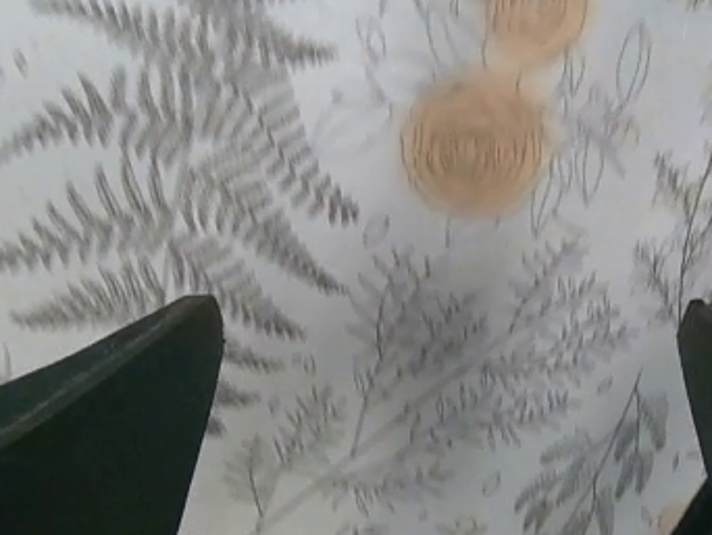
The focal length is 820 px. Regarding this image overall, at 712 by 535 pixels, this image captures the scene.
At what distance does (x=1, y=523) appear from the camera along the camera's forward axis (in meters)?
0.09

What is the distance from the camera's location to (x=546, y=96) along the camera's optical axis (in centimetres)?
21.6

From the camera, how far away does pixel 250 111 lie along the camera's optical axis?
0.22m

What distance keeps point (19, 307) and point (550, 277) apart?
0.15 metres

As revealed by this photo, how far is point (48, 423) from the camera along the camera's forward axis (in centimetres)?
9.4

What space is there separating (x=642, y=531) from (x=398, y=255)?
12.3 centimetres

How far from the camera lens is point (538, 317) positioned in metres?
0.24

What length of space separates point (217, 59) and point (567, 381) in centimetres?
13.6

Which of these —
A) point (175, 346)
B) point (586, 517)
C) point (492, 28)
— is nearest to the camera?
point (175, 346)

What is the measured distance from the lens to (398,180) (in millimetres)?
226

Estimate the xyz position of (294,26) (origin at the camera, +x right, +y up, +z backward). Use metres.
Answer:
(-0.016, 0.063, -0.215)

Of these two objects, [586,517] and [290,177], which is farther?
[586,517]

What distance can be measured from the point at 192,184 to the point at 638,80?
0.411 ft

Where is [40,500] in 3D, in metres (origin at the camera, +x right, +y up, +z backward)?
(-0.033, -0.025, -0.093)

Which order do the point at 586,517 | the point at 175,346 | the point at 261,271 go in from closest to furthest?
the point at 175,346
the point at 261,271
the point at 586,517

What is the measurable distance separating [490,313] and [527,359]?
0.74 inches

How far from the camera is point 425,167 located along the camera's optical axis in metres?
0.23

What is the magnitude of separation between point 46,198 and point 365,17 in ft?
0.33

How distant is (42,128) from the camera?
0.23m

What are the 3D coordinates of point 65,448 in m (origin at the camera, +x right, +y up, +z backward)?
(-0.033, -0.020, -0.098)

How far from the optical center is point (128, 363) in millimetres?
115

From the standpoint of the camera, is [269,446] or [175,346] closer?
[175,346]

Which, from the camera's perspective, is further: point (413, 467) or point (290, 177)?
point (413, 467)
